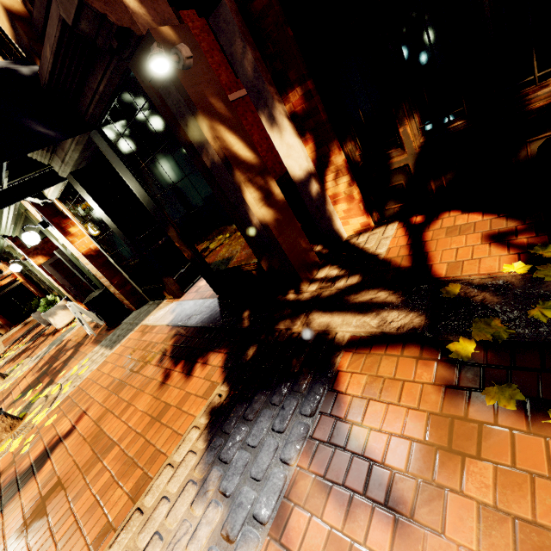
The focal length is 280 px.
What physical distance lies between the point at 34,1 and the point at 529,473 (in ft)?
18.4

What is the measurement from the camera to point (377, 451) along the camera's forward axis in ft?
5.45

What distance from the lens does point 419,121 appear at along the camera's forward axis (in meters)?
3.01

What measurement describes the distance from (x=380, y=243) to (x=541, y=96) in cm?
187

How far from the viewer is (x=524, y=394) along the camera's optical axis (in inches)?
59.5

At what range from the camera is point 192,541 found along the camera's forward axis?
1.79 metres

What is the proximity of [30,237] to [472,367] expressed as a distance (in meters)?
7.66

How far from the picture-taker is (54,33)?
8.66 feet

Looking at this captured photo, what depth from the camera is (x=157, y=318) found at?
18.9 feet

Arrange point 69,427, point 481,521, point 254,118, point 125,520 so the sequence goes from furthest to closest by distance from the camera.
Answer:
point 254,118, point 69,427, point 125,520, point 481,521

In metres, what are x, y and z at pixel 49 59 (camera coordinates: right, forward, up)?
(-2.37, 2.89, 2.26)

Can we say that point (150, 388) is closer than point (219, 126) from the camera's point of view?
No

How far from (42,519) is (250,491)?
2.53 m

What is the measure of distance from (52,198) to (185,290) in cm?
335

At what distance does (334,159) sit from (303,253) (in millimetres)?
1250

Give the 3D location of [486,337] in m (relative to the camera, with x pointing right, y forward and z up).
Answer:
(1.40, 1.83, -0.41)

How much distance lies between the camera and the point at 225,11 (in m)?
2.89

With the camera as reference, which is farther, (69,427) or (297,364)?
(69,427)

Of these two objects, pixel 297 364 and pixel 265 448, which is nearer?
pixel 265 448

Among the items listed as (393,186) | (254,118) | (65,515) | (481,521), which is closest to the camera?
(481,521)

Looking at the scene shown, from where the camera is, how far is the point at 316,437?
1.93 metres

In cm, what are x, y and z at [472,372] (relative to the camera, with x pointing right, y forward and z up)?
(125, 174, -61)

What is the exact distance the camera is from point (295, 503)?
1.68m
